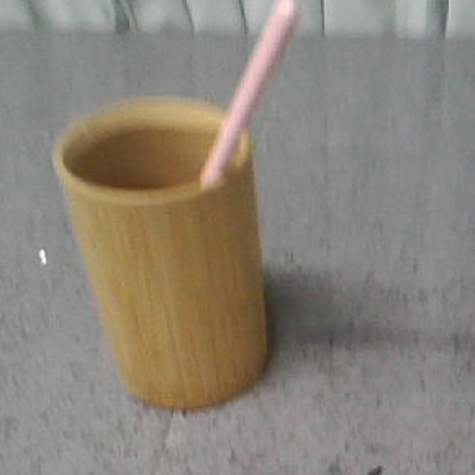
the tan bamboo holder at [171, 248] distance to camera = 33.2 centimetres
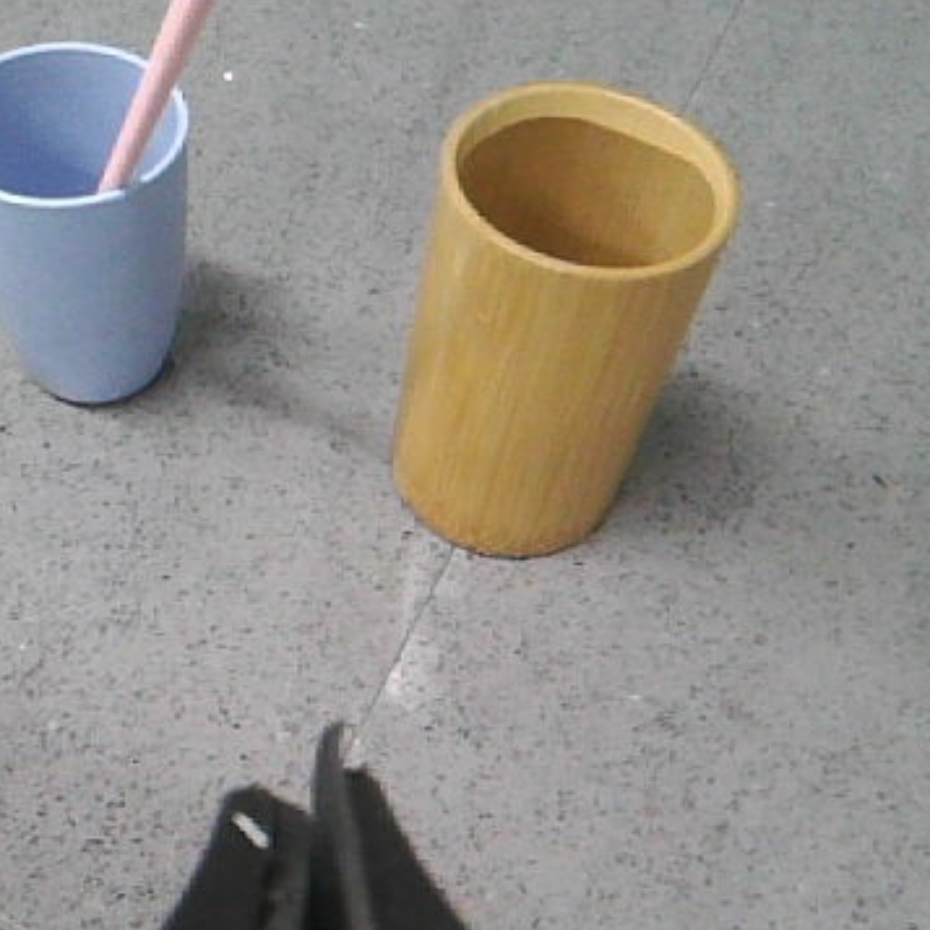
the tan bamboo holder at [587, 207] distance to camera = 39.9 centimetres
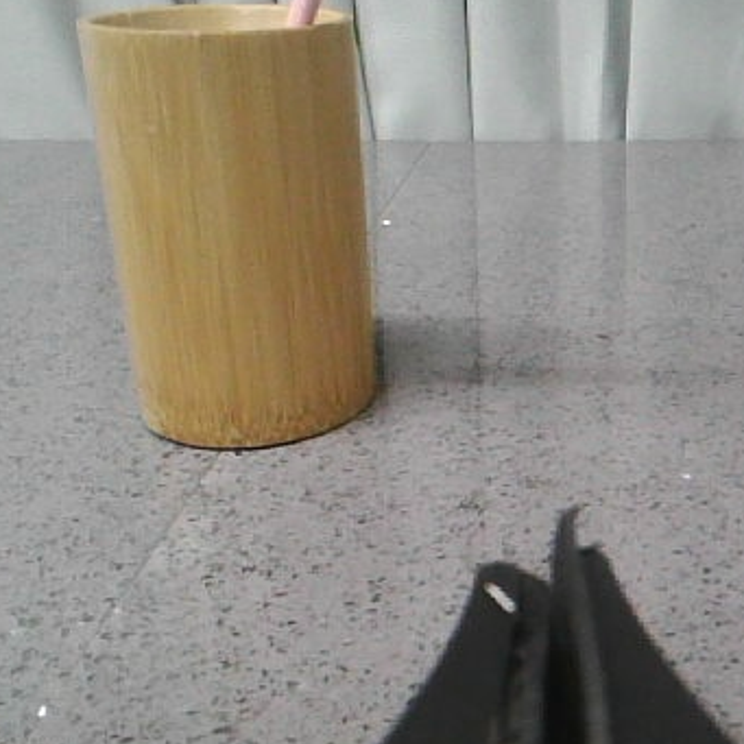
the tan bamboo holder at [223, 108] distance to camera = 30.5 centimetres
